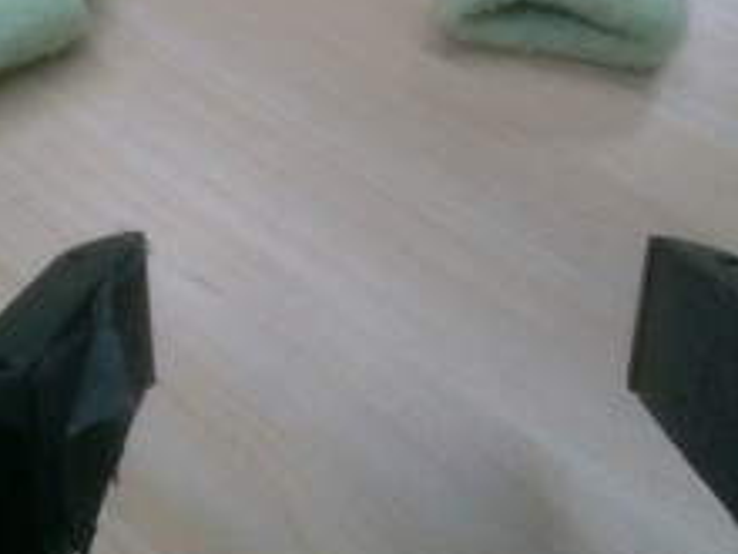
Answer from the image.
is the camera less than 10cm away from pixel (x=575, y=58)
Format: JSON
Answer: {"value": false}
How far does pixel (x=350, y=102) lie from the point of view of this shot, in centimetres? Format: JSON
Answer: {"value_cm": 17.1}
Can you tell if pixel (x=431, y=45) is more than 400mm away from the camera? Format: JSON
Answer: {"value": false}
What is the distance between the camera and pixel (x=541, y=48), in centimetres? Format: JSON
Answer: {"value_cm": 17.6}
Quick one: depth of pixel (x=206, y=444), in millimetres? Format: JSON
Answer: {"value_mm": 137}
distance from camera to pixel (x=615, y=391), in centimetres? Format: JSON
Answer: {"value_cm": 14.1}
